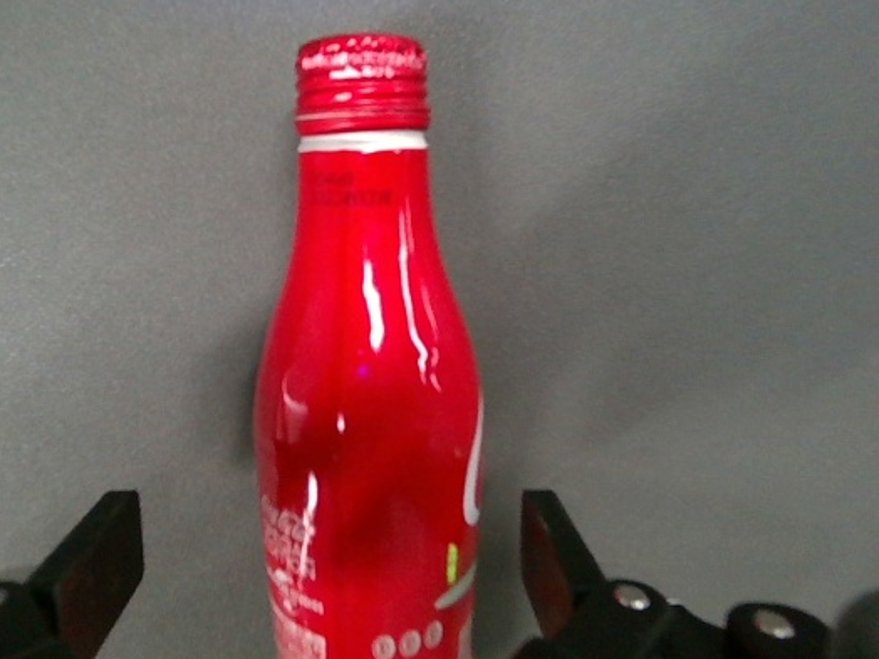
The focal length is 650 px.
### From where this photo was taken, how far away is the coke bottle? No need to be exact. Answer in a sentence.
The camera is separated from the coke bottle by 13 cm.

### Which way is the coke bottle from the fingertips, left or right, and how far? No need to be exact. Answer in a sentence.
To line the gripper up with the coke bottle, it needs to move 1 cm right.

